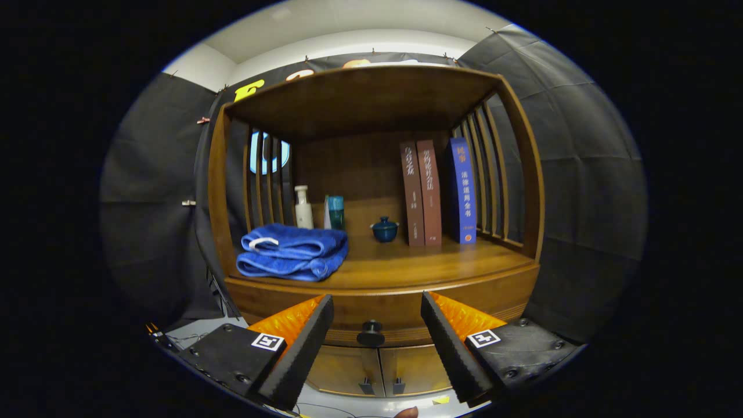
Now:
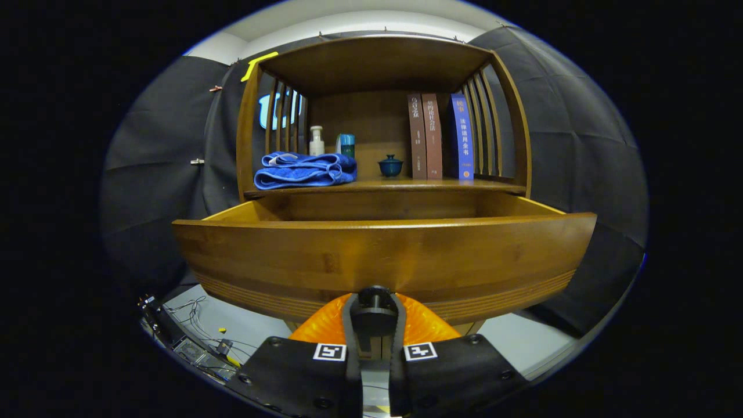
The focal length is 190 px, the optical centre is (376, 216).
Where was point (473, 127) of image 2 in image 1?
[475, 173]
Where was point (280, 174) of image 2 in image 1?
[261, 263]
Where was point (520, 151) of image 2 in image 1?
[533, 220]
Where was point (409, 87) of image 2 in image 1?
[402, 128]
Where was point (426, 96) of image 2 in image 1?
[422, 143]
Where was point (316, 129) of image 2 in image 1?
[300, 189]
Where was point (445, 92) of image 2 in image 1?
[442, 130]
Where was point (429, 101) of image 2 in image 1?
[425, 151]
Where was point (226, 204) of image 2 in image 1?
hidden
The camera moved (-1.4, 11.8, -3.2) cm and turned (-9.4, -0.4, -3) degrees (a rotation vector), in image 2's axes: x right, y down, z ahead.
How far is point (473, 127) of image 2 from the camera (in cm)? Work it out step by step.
Same point in image 1: (475, 173)
Lens distortion: too large to triangulate
Depth by eye ≈ 41.3 cm
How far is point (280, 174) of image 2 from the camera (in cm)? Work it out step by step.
Same point in image 1: (261, 263)
Lens distortion: too large to triangulate
Depth by eye ≈ 29.7 cm
